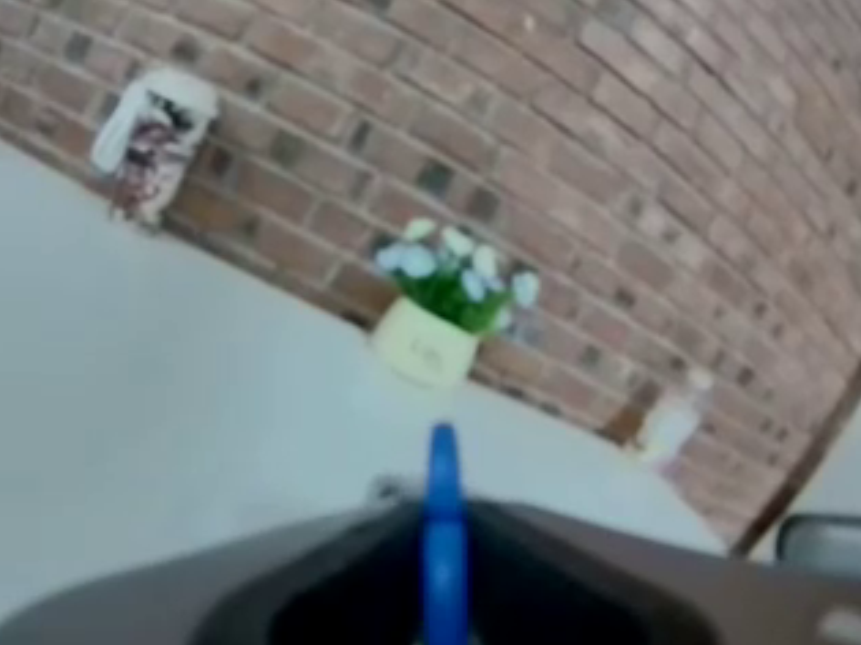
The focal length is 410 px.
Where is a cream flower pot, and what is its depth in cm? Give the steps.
Position in the image: (419, 342)
Endpoints: (378, 322), (467, 370)
Size in the image = sqrt((467 - 378)^2 + (370 - 322)^2) = 101 px
Real size ≈ 12.0 cm
Distance from the camera = focal length * real size / size in the image = 410 * 12.0 / 101 = 48.7 cm
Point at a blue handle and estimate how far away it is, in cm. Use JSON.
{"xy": [444, 504], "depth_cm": 10.3}
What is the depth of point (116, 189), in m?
0.392
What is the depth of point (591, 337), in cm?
62.5
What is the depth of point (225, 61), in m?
0.451
